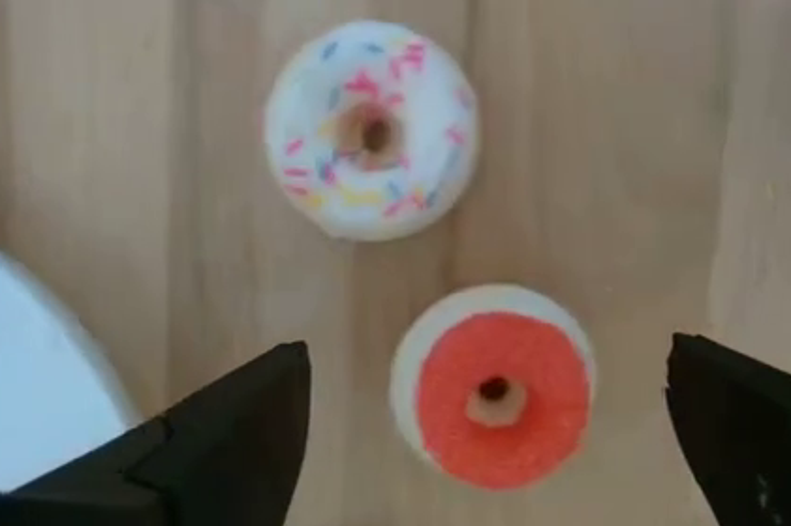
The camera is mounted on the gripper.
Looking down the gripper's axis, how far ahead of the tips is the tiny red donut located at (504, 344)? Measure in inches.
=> Looks like 1.2 inches.
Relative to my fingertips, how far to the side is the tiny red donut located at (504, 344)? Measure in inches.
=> It's 0.3 inches right.
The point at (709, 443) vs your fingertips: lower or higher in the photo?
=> The point at (709, 443) is lower in the photo.
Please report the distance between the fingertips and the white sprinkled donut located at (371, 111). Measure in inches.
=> roughly 2.4 inches
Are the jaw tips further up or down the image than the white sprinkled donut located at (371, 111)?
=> The jaw tips are further down in the image.
